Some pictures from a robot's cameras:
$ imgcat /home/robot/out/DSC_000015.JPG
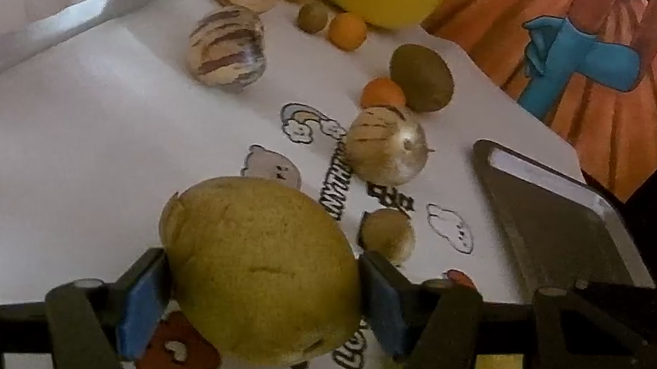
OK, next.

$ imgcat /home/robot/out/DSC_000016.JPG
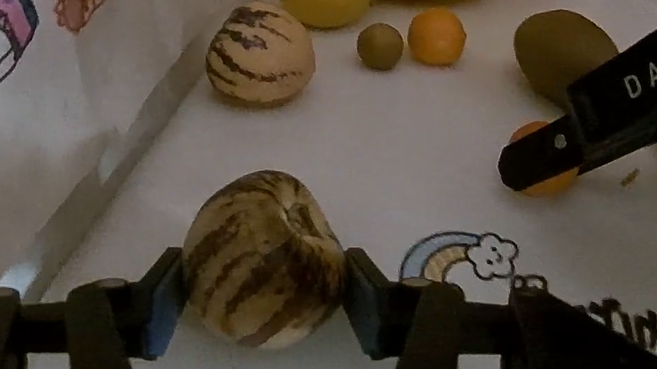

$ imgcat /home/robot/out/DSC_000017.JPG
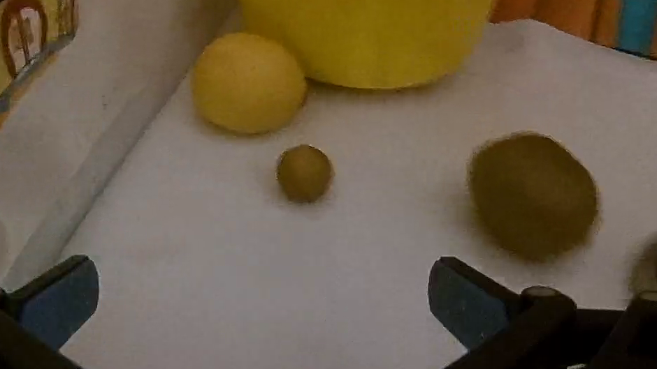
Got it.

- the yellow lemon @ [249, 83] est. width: 0.06 metres.
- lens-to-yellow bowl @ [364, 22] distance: 0.27 metres.
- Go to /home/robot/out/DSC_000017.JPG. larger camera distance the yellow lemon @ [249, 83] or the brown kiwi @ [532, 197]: The yellow lemon.
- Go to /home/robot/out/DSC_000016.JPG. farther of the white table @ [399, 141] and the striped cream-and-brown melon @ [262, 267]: The white table.
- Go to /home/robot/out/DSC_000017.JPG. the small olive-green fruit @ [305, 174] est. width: 0.03 metres.
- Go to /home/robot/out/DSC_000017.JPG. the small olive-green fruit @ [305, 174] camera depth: 0.24 metres.
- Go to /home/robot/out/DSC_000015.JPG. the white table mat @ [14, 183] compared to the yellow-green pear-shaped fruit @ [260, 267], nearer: The yellow-green pear-shaped fruit.
